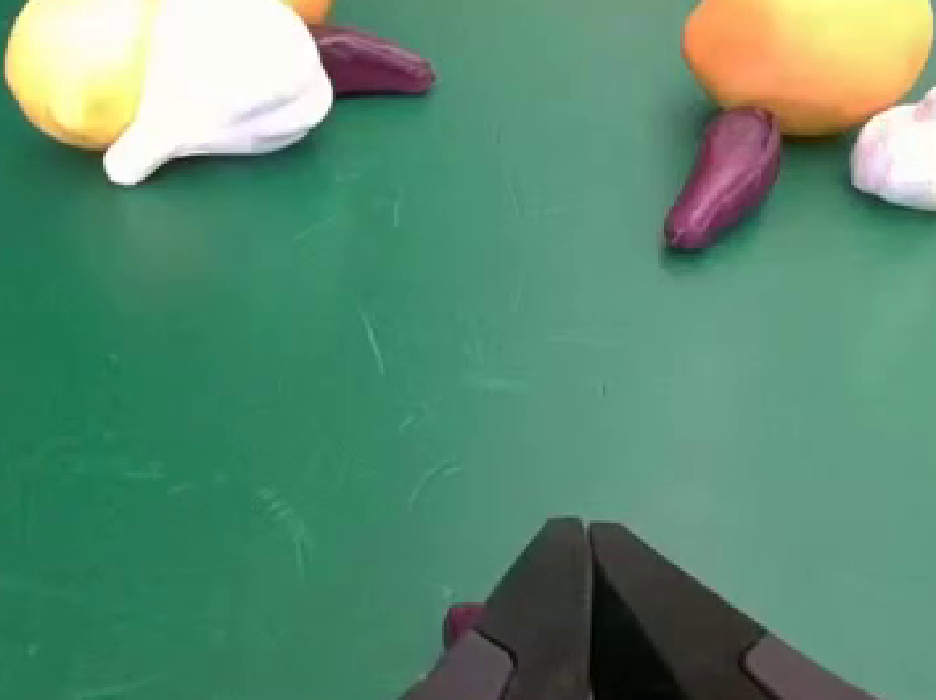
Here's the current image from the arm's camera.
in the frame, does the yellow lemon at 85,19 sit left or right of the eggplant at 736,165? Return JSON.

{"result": "left"}

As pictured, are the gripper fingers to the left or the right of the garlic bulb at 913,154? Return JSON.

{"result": "left"}

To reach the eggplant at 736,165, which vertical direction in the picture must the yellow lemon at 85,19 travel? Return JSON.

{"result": "down"}

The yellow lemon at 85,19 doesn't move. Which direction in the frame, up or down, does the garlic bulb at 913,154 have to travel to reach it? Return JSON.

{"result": "up"}

